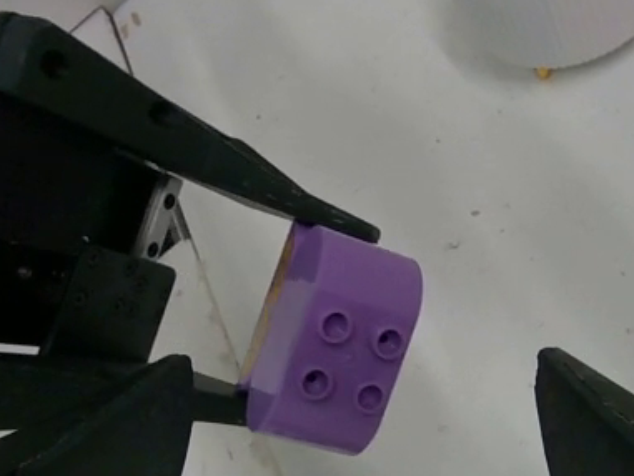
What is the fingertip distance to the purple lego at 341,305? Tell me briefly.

The gap from the gripper tips to the purple lego at 341,305 is around 0.032 meters.

